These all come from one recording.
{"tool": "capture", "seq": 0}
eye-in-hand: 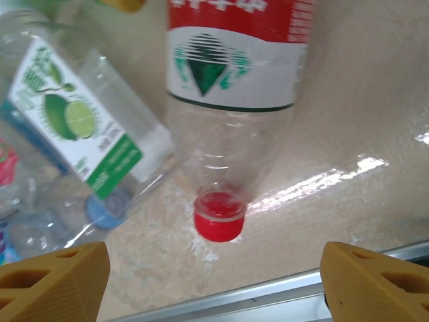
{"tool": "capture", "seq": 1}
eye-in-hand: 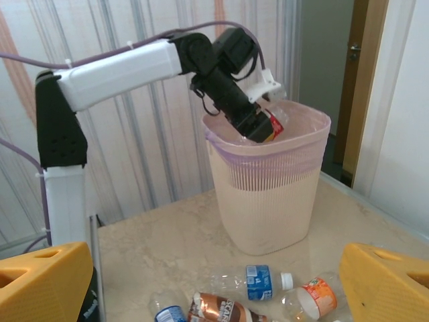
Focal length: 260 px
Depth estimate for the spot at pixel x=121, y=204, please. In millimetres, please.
The spot at pixel x=121, y=204 appears at a camera distance of 847 mm.

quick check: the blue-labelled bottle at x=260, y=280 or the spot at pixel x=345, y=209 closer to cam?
Of the blue-labelled bottle at x=260, y=280 and the spot at pixel x=345, y=209, nearest the camera position is the blue-labelled bottle at x=260, y=280.

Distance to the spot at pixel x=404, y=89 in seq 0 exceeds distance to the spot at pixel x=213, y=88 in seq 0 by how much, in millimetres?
Relative to the camera, the spot at pixel x=404, y=89 in seq 0 is deeper than the spot at pixel x=213, y=88 in seq 0 by 31 mm.

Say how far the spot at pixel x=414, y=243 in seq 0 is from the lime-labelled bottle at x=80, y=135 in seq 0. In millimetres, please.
The spot at pixel x=414, y=243 in seq 0 and the lime-labelled bottle at x=80, y=135 in seq 0 sit about 210 mm from each other.

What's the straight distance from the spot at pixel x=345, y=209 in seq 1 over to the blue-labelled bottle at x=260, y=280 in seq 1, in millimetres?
Measured point to point, the spot at pixel x=345, y=209 in seq 1 and the blue-labelled bottle at x=260, y=280 in seq 1 are 379 mm apart.

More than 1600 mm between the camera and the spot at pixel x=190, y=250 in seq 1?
No.

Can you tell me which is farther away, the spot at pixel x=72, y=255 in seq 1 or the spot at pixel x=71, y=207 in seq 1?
Of the spot at pixel x=72, y=255 in seq 1 and the spot at pixel x=71, y=207 in seq 1, the more distant from the viewpoint is the spot at pixel x=71, y=207 in seq 1.

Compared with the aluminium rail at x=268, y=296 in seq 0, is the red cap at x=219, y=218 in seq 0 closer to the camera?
Yes.

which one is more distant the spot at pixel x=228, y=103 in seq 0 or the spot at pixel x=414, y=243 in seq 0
Of the spot at pixel x=228, y=103 in seq 0 and the spot at pixel x=414, y=243 in seq 0, the more remote from the camera is the spot at pixel x=414, y=243 in seq 0.

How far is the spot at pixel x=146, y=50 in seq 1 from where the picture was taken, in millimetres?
From the look of it, the spot at pixel x=146, y=50 in seq 1 is 388 mm from the camera.

